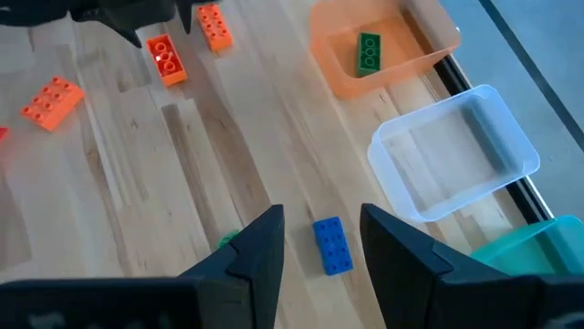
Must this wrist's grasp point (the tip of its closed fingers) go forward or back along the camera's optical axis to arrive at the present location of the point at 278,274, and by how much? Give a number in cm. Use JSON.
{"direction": "back", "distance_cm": 1.9}

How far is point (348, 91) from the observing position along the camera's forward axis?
1.338 feet

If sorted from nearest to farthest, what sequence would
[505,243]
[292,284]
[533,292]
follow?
1. [533,292]
2. [292,284]
3. [505,243]

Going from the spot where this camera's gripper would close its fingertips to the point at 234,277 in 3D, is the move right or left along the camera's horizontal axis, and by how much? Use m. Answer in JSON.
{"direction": "left", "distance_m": 0.023}

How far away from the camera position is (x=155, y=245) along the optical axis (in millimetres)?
345

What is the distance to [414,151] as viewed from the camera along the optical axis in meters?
0.42

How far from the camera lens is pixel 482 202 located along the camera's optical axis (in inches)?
16.20

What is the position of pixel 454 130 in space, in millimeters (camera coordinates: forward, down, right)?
(437, -51, 233)

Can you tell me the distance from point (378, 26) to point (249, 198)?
0.34 metres

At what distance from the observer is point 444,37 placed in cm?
42.9

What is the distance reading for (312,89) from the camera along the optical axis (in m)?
0.43

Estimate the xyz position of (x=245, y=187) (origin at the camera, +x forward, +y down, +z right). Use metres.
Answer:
(0.377, 0.029, -0.066)

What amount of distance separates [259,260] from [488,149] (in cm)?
46.4

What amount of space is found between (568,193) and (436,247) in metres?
1.84

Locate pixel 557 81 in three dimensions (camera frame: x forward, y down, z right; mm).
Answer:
(1584, -450, 1404)

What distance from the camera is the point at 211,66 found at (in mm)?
419

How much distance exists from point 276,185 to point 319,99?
0.14 meters

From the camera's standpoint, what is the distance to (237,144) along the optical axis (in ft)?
1.28

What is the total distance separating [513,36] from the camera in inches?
64.58

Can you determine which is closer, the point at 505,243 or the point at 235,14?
the point at 505,243

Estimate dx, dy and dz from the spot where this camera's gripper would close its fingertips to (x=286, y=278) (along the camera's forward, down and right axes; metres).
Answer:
(0.244, 0.117, -0.025)

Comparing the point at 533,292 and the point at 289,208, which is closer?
the point at 533,292

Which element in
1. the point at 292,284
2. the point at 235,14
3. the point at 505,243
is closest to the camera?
the point at 292,284

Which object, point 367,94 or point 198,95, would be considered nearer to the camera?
point 198,95

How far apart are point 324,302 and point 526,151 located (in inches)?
12.55

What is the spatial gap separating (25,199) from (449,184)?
537 mm

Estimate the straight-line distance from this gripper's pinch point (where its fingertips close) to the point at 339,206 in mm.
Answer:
283
